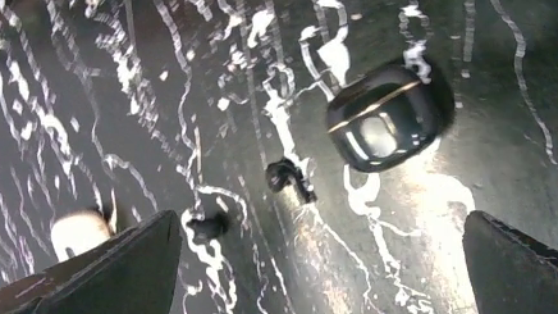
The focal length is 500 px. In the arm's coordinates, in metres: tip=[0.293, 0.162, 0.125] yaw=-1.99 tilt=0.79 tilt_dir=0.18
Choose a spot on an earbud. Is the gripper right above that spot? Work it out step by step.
Earbud: pixel (283, 173)
Where the gripper would land: (436, 149)
Offset right in the image ≈ -0.083 m
Offset up in the image ≈ -0.020 m
Image right, in the arm's axes = (cos(yaw), sin(yaw)) = (cos(-1.99), sin(-1.99)) = (-0.407, -0.913)
Image up, in the arm's axes = (-sin(yaw), cos(yaw)) = (0.913, -0.407)
Move = offset right × image right + offset up × image up = -0.083 × (-0.407, -0.913) + (-0.020) × (0.913, -0.407) = (0.016, 0.084) m
Target = tip + move = (0.293, 0.162) + (0.016, 0.084) = (0.309, 0.246) m
Length of the move = √(0.016² + 0.084²) = 0.086 m
Lined up (within 0.02 m)? 0.086 ≥ 0.02, so no
